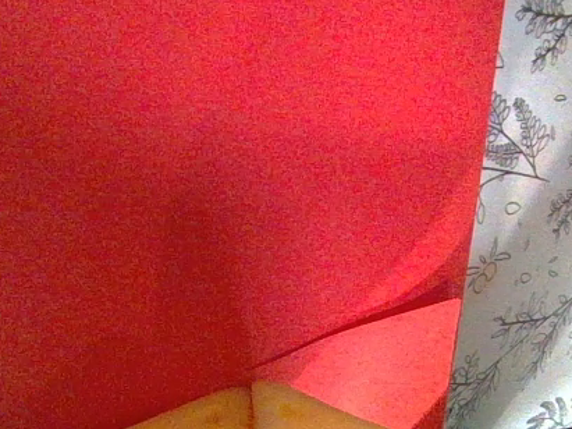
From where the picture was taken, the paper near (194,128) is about 7.3 cm away.
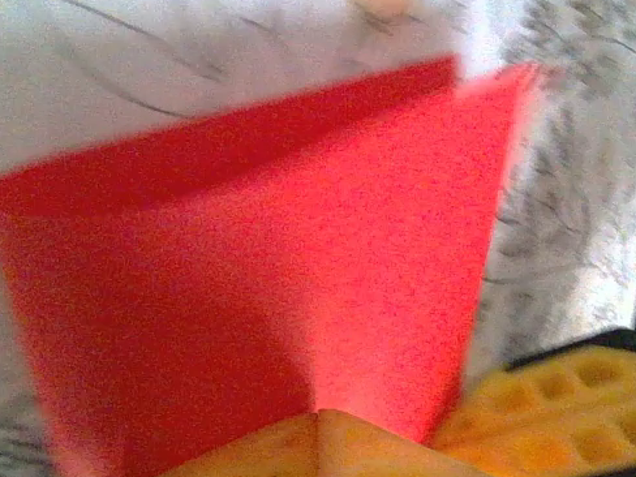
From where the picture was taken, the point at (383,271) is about 9.9 cm away.
